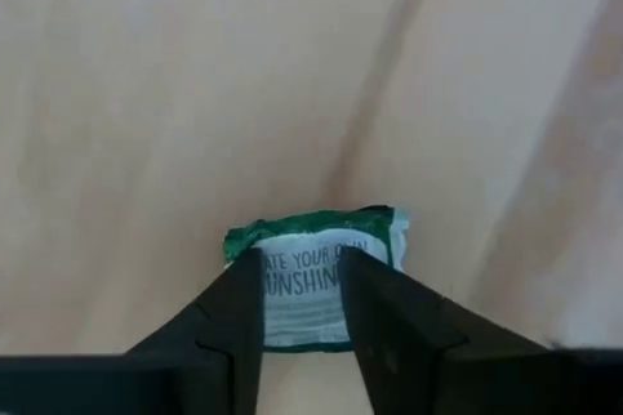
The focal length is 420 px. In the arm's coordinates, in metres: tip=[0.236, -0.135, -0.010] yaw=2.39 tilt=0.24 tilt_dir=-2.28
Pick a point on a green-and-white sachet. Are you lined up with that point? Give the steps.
Green-and-white sachet: at (315, 279)
Going straight down, the gripper lands at: (298, 259)
Error right in the picture ≈ 0.003 m
Error up in the picture ≈ -0.004 m
Picture right, in the arm's axes = (cos(yaw), sin(yaw)) = (cos(2.39), sin(2.39)) = (-0.731, 0.683)
Picture up, in the arm's axes = (-sin(yaw), cos(yaw)) = (-0.683, -0.731)
Move = error right × picture right + error up × picture up = 0.003 × (-0.731, 0.683) + (-0.004) × (-0.683, -0.731) = (0.001, 0.005) m
Target = tip + move = (0.236, -0.135) + (0.001, 0.005) = (0.237, -0.130) m
Distance to move = √(0.001² + 0.005²) = 0.005 m
Lined up (within 0.02 m)? 0.005 < 0.02, so yes
